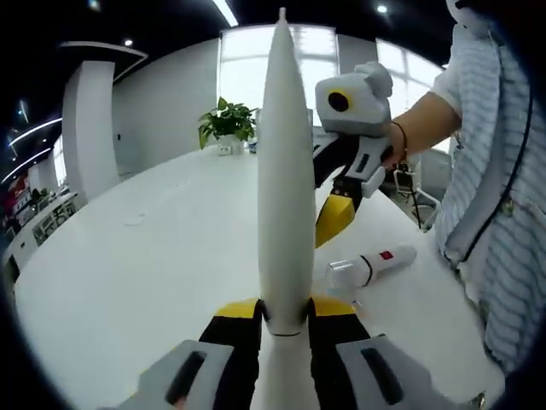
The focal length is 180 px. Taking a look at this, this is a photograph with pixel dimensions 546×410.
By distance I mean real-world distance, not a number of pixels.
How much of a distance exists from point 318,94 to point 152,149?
3.151 meters

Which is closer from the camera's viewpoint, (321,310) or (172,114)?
(321,310)

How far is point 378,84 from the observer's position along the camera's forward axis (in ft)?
0.399

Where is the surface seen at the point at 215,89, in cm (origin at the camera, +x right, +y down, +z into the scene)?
(-92.4, -177.8, 194.7)

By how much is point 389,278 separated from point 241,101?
8.521 ft

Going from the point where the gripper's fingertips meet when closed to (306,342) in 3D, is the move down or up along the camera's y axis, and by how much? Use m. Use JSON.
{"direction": "down", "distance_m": 0.056}

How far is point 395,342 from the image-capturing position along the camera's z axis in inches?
4.22

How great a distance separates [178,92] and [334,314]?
3.063m

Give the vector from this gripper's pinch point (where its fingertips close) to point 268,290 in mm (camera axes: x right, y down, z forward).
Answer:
(-4, -12, -36)

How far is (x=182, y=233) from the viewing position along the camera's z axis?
0.275m

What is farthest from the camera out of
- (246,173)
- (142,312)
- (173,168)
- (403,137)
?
(173,168)

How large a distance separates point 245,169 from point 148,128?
277.0 cm

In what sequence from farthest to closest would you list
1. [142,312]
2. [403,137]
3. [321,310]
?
[403,137], [142,312], [321,310]

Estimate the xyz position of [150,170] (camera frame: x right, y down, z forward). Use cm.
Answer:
(-80.5, -28.0, 87.0)

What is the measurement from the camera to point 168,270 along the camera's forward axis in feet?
0.644

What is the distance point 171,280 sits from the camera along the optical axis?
18.2 cm

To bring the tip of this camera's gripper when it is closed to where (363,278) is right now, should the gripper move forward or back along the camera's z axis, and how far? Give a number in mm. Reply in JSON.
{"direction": "forward", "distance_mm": 41}

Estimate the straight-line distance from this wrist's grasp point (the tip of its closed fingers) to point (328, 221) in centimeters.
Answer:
6.1

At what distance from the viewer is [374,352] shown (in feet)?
0.155

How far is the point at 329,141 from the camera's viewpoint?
0.601 feet

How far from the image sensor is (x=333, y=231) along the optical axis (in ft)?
0.448

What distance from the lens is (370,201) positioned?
38.3cm

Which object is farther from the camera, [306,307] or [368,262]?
[368,262]

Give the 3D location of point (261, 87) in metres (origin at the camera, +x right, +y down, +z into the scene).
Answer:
(-0.269, -1.748, 1.993)

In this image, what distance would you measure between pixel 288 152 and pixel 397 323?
0.180 m

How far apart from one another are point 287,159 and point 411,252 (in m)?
0.204

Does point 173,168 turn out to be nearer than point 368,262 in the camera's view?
No
